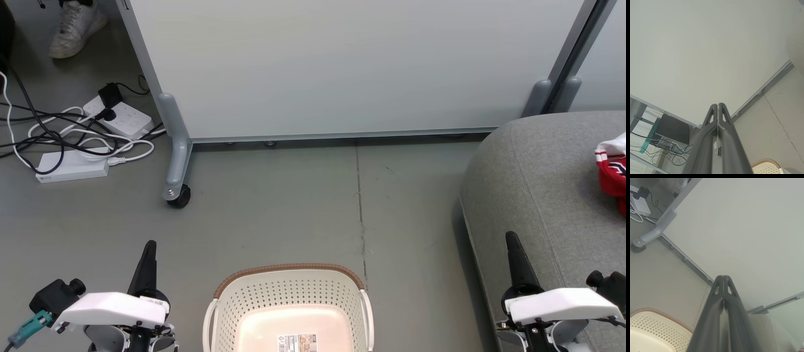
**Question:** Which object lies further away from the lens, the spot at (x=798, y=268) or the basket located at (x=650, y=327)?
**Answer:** the spot at (x=798, y=268)

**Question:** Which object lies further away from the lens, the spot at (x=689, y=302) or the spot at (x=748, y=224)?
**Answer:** the spot at (x=689, y=302)

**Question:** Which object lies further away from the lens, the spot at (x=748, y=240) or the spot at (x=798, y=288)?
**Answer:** the spot at (x=798, y=288)

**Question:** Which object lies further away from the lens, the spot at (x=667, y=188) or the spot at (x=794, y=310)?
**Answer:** the spot at (x=667, y=188)

